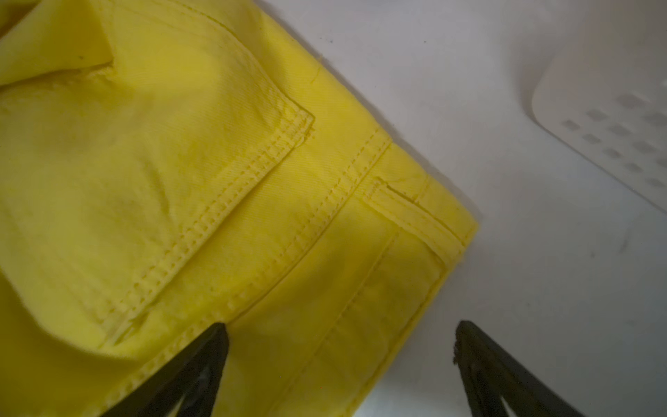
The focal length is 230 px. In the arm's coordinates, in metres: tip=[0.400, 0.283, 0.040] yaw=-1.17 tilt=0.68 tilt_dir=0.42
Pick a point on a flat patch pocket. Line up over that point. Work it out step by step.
Flat patch pocket: at (144, 198)
Spot straight below the gripper: (338, 324)
Gap right in the picture ~ -0.079 m
Gap up in the picture ~ 0.052 m
Picture right, in the arm's axes = (cos(yaw), sin(yaw)) = (cos(-1.17), sin(-1.17)) = (0.390, -0.921)
Picture up, in the arm's axes = (-sin(yaw), cos(yaw)) = (0.921, 0.390)
Move = gap right * picture right + gap up * picture up = -0.079 * (0.390, -0.921) + 0.052 * (0.921, 0.390) = (0.017, 0.093) m
New position = tip + move = (0.400, 0.283) + (0.017, 0.093) = (0.417, 0.376) m
Length of the move = sqrt(0.017**2 + 0.093**2) = 0.095 m
Lined up to begin with (within 0.02 m)? 0.095 >= 0.02, so no
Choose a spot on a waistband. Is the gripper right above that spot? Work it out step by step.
Waistband: at (325, 288)
Spot straight below the gripper: (338, 324)
Gap right in the picture ~ -0.007 m
Gap up in the picture ~ 0.015 m
Picture right, in the arm's axes = (cos(yaw), sin(yaw)) = (cos(-1.17), sin(-1.17)) = (0.390, -0.921)
Picture up, in the arm's axes = (-sin(yaw), cos(yaw)) = (0.921, 0.390)
Move = gap right * picture right + gap up * picture up = -0.007 * (0.390, -0.921) + 0.015 * (0.921, 0.390) = (0.011, 0.012) m
New position = tip + move = (0.400, 0.283) + (0.011, 0.012) = (0.411, 0.295) m
Length of the move = sqrt(0.011**2 + 0.012**2) = 0.016 m
Lined up (within 0.02 m)? 0.016 < 0.02, so yes
